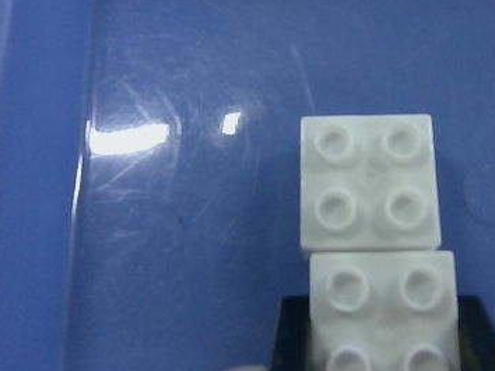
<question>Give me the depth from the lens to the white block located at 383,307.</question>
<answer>about 13.7 cm</answer>
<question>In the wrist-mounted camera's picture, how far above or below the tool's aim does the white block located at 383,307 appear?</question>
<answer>up 1.7 cm</answer>
